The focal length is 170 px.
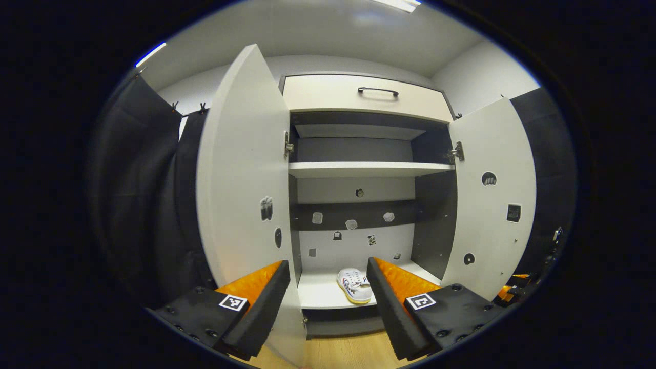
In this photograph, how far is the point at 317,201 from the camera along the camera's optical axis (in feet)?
2.197

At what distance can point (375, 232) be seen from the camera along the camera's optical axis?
686 mm

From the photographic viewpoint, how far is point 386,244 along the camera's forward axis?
688 millimetres

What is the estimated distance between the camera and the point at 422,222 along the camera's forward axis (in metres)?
0.610

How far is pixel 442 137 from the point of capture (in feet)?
1.549

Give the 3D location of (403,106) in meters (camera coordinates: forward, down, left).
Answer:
(0.400, -0.270, -0.227)

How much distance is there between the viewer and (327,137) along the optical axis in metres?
0.674

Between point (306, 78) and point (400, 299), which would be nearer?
point (400, 299)

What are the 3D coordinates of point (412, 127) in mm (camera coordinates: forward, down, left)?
(503, -242, -307)

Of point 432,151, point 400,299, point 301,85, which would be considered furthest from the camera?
point 432,151

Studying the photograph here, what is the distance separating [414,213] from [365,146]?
0.429 meters

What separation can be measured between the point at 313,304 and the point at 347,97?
69.8 centimetres

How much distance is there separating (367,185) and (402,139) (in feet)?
1.000

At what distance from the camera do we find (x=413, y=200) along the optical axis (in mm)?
708

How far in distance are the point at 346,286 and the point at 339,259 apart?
227mm

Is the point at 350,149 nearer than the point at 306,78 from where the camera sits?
No

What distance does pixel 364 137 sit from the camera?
2.263 ft

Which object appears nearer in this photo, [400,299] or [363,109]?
[400,299]

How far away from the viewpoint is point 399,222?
0.699 meters

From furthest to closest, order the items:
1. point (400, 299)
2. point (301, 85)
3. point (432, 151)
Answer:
point (432, 151) → point (301, 85) → point (400, 299)

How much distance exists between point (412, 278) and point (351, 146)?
0.656 metres

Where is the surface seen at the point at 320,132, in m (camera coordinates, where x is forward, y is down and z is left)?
(0.623, -0.241, 0.029)

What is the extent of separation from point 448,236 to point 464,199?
0.162 m
